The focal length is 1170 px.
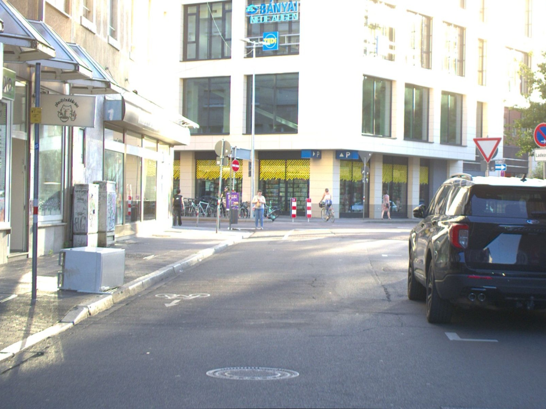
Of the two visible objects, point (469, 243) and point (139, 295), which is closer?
point (469, 243)

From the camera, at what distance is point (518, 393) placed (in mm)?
9119

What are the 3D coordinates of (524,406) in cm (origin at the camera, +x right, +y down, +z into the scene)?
(182, 146, 848)

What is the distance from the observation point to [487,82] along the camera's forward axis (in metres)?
77.1

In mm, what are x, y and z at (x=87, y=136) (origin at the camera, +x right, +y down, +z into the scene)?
(-4141, -1506, 26106)

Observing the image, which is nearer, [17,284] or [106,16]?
[17,284]

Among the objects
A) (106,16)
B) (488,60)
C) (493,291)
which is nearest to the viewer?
(493,291)

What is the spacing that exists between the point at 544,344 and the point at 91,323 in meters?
5.12

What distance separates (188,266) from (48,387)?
13751 millimetres

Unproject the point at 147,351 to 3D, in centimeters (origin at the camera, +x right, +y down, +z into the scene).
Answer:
(-120, 140, 1122)

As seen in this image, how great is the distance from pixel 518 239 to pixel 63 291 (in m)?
6.55

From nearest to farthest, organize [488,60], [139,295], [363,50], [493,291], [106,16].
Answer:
[493,291] → [139,295] → [106,16] → [363,50] → [488,60]

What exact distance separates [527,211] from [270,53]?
179ft

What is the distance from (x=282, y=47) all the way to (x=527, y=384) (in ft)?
188

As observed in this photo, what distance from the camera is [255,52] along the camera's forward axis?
66.8 meters

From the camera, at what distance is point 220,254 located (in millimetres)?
27754

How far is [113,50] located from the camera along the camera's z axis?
28984mm

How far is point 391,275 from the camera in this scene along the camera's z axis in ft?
67.6

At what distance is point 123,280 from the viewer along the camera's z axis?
1681 centimetres

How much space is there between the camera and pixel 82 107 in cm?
2253

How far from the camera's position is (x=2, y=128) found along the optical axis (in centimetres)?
1981

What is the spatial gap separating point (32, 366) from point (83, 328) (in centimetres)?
282

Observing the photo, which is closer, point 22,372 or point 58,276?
point 22,372
